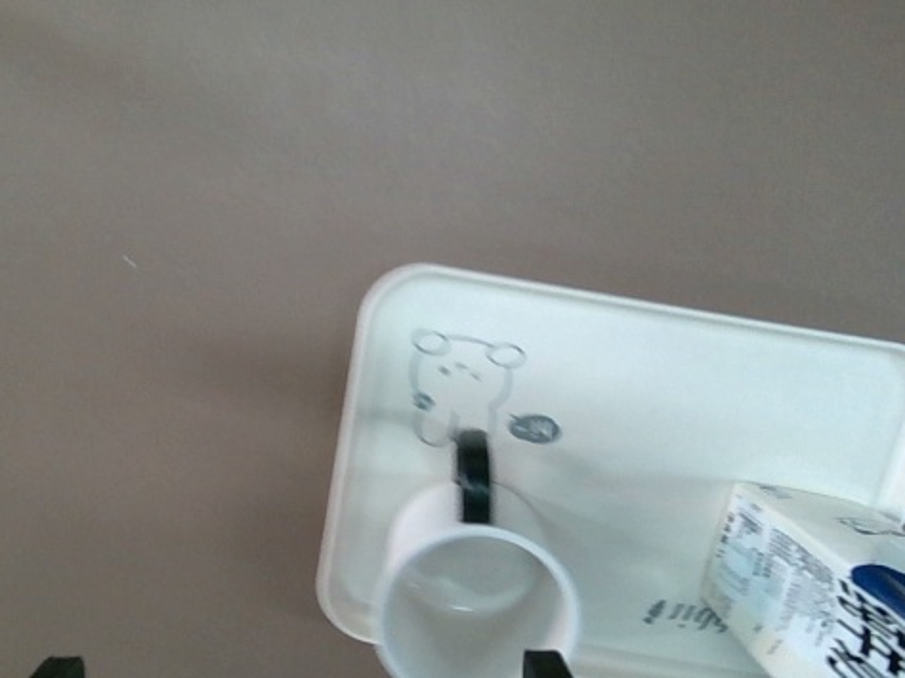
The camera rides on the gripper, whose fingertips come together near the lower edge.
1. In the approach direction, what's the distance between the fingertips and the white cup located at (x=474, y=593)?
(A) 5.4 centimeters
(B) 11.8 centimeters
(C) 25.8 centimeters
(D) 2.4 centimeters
(C) 25.8 centimeters
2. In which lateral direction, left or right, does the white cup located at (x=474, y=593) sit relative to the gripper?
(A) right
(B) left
(A) right
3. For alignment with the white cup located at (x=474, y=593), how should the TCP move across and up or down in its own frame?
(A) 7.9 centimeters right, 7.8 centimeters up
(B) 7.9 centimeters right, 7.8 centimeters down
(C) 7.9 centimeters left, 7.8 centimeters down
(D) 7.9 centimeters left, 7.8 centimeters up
(B) 7.9 centimeters right, 7.8 centimeters down
